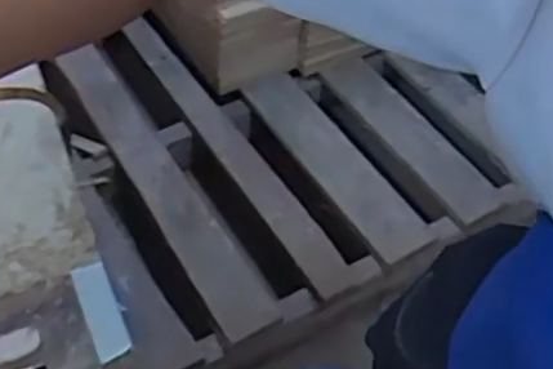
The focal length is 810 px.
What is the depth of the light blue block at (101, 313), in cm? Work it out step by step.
Edges: (86, 265), (119, 359)
Real size: about 5.9 cm
Size in pixels = sqrt((119 - 86)^2 + (359 - 265)^2) = 100 px
Distance from the camera = focal length * real size / size in pixels = 810 * 5.9 / 100 = 47.8 cm
